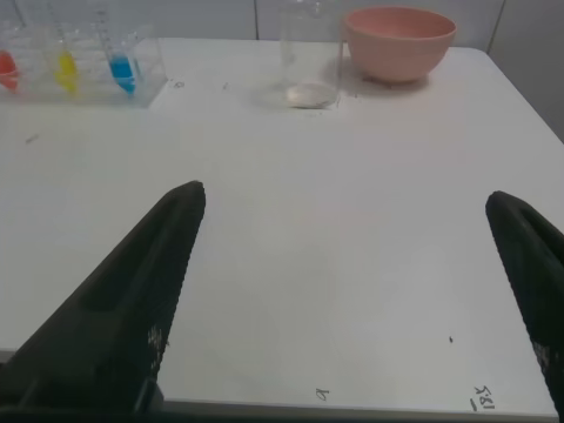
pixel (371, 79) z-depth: 53.4 cm
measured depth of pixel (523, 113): 45.3 cm
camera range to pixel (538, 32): 60.9 cm
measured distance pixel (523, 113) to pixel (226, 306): 43.2 cm
